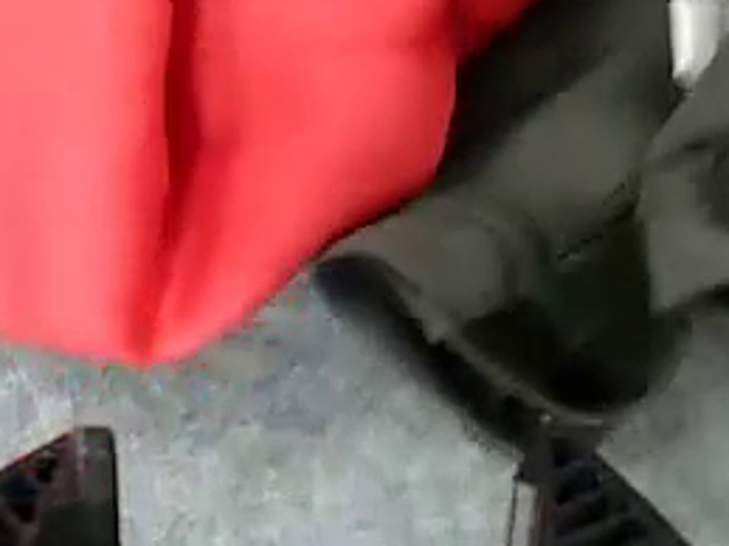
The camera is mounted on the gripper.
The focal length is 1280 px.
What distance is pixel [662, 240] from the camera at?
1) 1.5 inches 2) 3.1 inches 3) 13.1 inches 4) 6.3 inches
4
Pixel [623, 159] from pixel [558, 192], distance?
0.4 inches
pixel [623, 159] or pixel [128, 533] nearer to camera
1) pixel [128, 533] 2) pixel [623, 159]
2
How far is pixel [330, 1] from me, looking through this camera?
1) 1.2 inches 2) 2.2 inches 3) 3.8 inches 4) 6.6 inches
4
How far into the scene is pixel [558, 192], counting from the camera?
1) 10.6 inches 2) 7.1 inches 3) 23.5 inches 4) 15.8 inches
2
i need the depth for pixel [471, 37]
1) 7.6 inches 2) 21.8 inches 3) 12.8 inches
1
